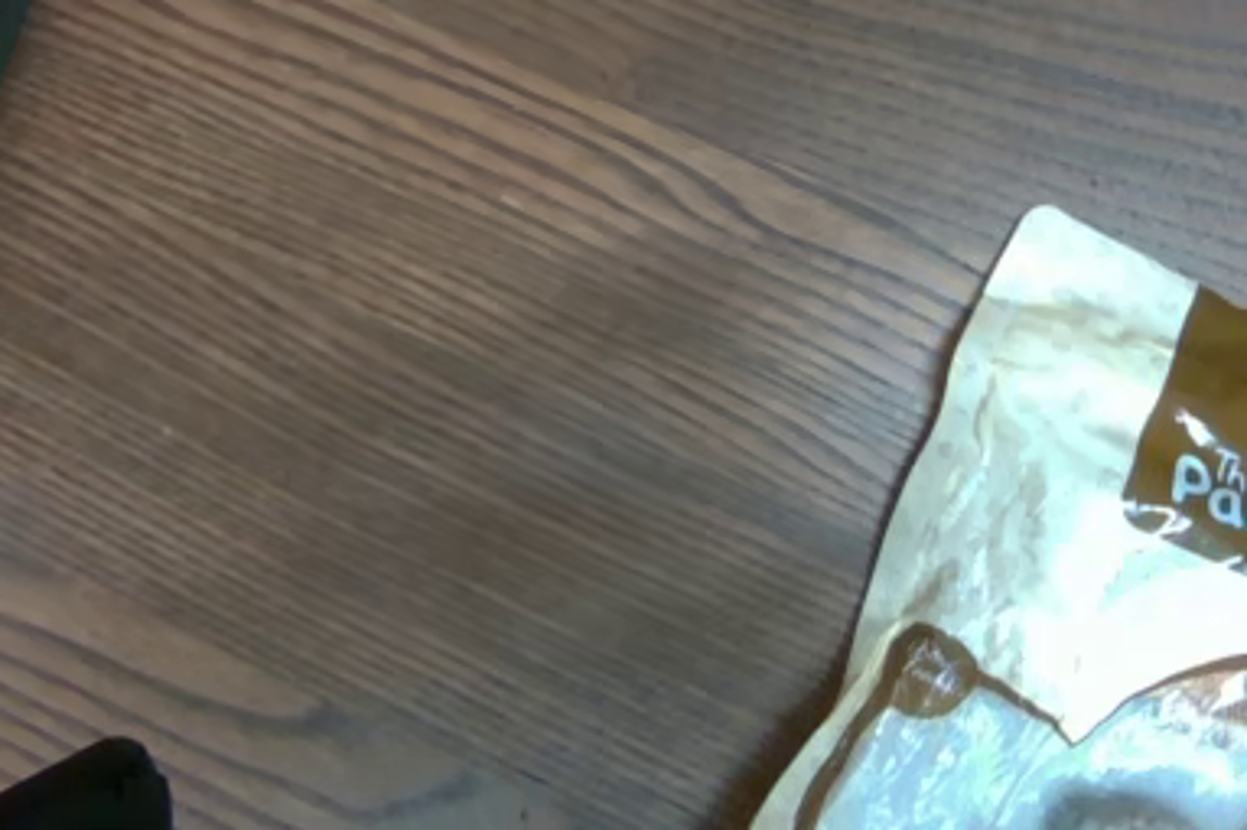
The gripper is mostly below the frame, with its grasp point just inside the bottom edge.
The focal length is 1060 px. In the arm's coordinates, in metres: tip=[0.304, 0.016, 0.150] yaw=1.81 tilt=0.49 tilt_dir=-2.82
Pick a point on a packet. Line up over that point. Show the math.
Packet: pixel (1238, 558)
Spot straight below the gripper: (732, 594)
Error right in the image ≈ 0.105 m
Error up in the image ≈ 0.012 m
Image right, in the arm's axes = (cos(yaw), sin(yaw)) = (cos(1.81), sin(1.81)) = (-0.237, 0.972)
Image up, in the arm's axes = (-sin(yaw), cos(yaw)) = (-0.972, -0.237)
Move = error right × image right + error up × image up = 0.105 × (-0.237, 0.972) + 0.012 × (-0.972, -0.237) = (-0.037, 0.099) m
Goal = tip + move = (0.304, 0.016) + (-0.037, 0.099) = (0.267, 0.115) m
Distance to move = √((-0.037)² + 0.099²) = 0.106 m
Lined up before the move (within 0.02 m)? 0.106 ≥ 0.02, so no
